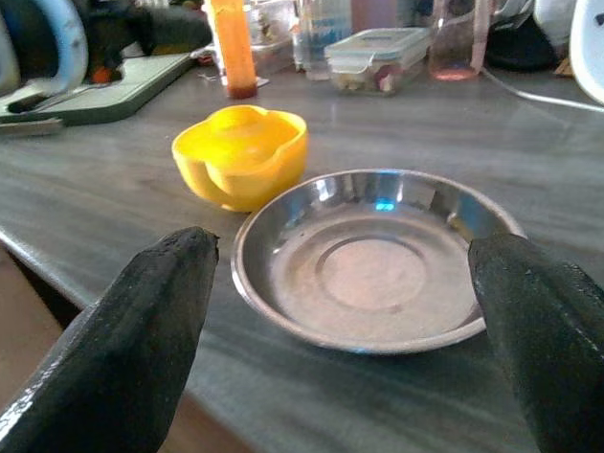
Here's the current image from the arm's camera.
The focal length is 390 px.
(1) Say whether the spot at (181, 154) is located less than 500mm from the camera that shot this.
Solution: yes
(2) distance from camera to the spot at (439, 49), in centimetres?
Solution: 53.9cm.
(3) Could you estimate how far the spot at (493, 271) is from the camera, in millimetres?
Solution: 88mm from the camera.
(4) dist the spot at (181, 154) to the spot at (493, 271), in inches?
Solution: Somewhere around 9.4in.
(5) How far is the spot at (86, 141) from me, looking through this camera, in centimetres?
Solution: It's roughly 50.5cm from the lens.
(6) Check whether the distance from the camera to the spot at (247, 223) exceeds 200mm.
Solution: yes
